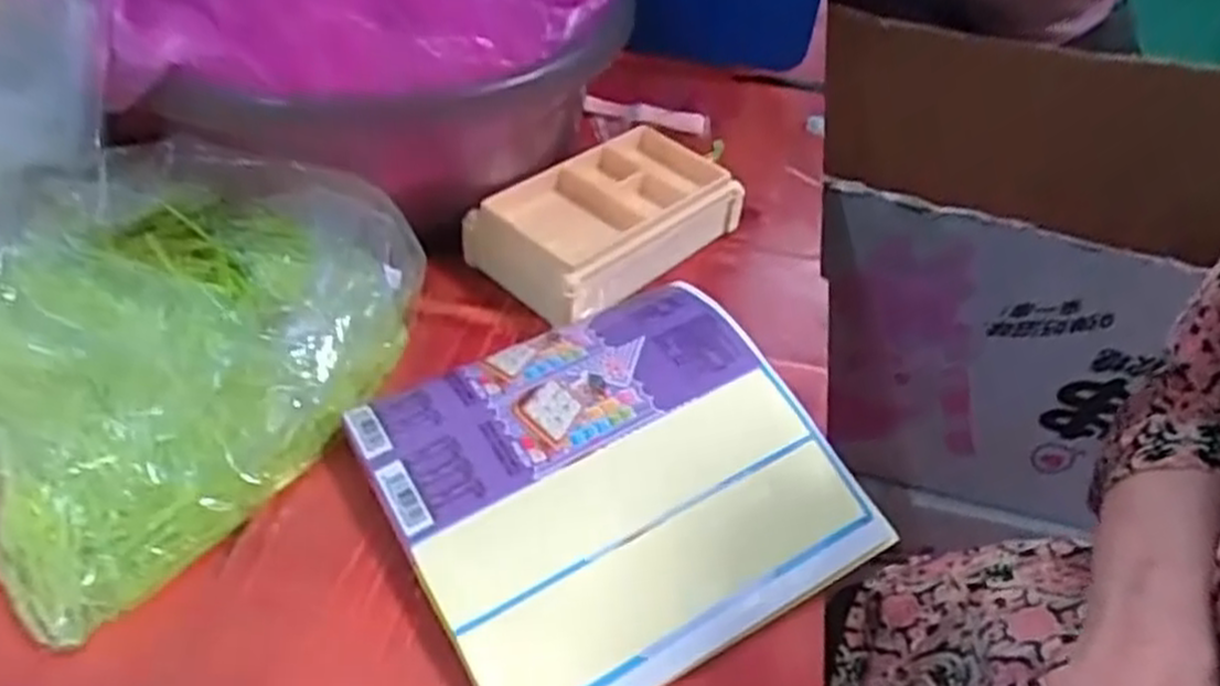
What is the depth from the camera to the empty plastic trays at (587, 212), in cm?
45.9
